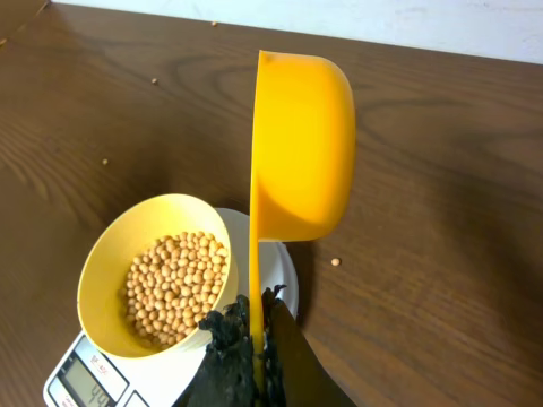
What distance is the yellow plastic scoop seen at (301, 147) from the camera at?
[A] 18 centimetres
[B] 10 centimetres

[B] 10 centimetres

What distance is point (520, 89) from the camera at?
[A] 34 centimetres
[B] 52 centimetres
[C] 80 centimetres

[A] 34 centimetres

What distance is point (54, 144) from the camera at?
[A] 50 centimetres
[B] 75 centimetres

[A] 50 centimetres

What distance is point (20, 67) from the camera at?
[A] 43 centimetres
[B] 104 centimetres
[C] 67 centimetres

[C] 67 centimetres

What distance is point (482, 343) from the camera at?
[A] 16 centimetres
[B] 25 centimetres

[B] 25 centimetres

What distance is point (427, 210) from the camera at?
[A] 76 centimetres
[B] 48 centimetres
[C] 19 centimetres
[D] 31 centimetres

[D] 31 centimetres

